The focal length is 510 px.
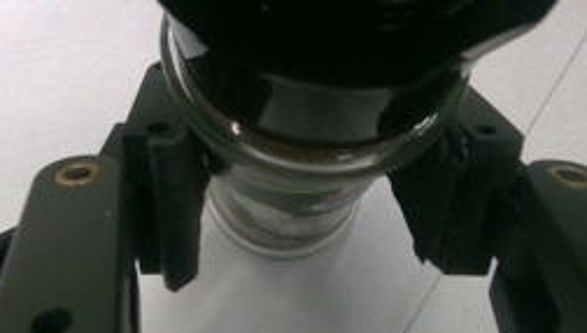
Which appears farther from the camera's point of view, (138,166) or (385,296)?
(385,296)

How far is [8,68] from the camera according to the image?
0.147m

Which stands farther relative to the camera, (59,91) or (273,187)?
(59,91)

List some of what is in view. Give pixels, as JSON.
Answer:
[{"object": "glass spice jar", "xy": [299, 199]}]

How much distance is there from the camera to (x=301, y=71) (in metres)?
0.040

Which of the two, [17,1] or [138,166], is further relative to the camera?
[17,1]

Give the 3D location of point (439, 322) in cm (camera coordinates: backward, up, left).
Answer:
(-13.4, -4.0, -3.7)

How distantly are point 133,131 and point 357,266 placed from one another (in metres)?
0.088

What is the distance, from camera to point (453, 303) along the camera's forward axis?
0.444 feet

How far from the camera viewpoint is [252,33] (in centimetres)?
3.8

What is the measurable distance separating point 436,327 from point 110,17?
0.132m

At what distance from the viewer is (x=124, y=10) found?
157 millimetres

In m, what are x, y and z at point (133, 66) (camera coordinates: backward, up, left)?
(-0.151, 0.031, 0.049)

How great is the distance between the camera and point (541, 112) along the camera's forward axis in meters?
0.156

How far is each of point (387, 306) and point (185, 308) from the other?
52 millimetres

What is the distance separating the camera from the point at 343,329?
0.131 metres

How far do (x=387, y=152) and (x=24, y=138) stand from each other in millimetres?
121

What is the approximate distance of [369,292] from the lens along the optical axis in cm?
13.5
